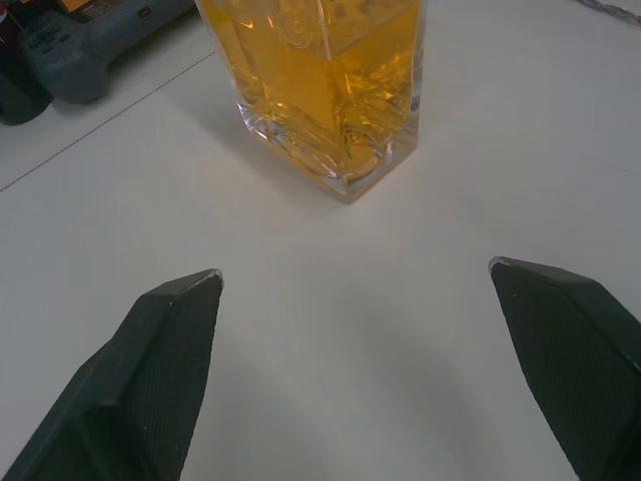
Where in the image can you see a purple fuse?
no purple fuse in this image
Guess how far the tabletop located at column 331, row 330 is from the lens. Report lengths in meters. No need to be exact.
0.16
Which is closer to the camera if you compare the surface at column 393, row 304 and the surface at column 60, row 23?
surface at column 393, row 304
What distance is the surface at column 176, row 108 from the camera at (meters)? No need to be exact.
0.26
